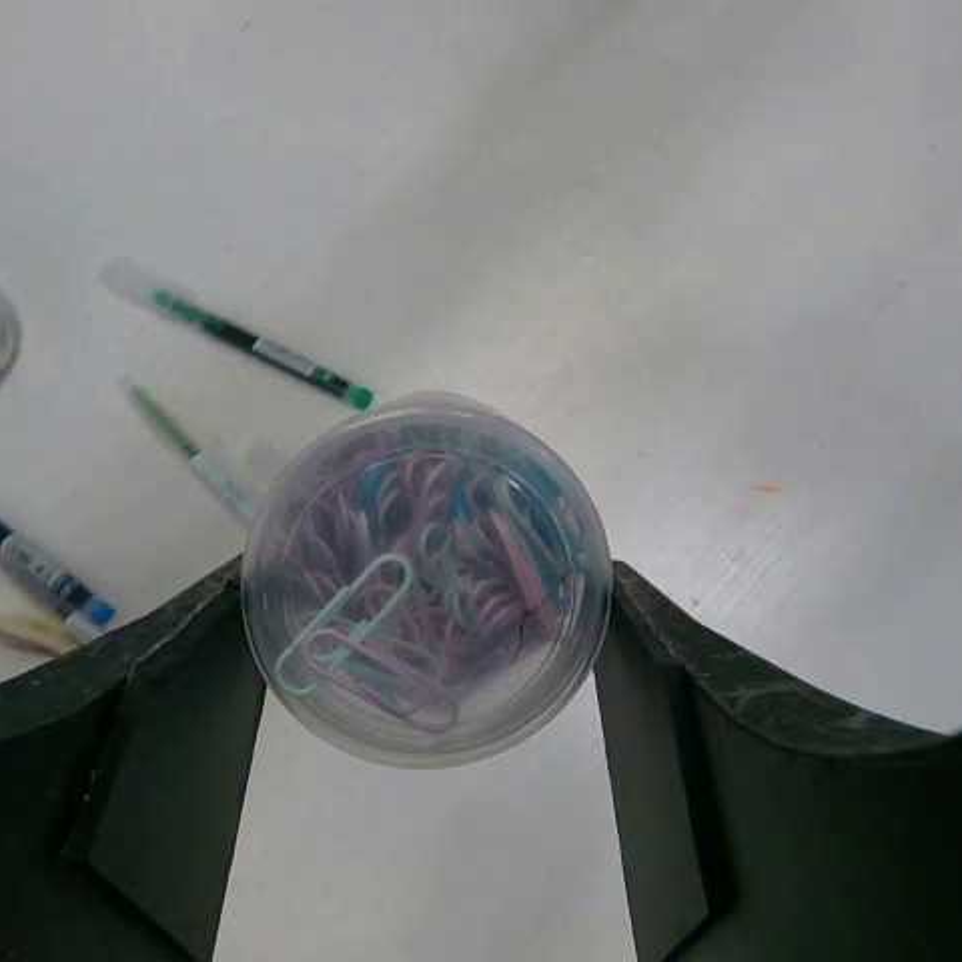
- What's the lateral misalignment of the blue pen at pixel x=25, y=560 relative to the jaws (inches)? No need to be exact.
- 8 inches to the left or so.
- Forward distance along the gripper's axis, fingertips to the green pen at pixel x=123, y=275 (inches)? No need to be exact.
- 9 inches forward.
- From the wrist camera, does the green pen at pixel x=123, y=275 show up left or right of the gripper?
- Left!
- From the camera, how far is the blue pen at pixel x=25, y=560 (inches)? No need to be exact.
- I'd estimate 14 inches.
